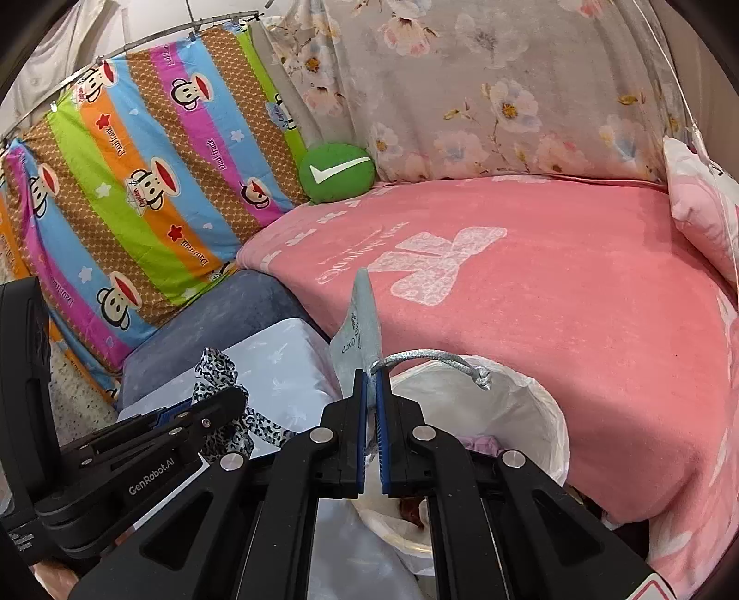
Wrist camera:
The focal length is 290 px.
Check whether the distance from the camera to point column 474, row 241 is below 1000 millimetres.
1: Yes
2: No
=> 1
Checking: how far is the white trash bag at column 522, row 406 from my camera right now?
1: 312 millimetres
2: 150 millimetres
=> 1
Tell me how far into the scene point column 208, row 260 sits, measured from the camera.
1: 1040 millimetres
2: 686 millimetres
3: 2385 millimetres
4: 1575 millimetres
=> 1
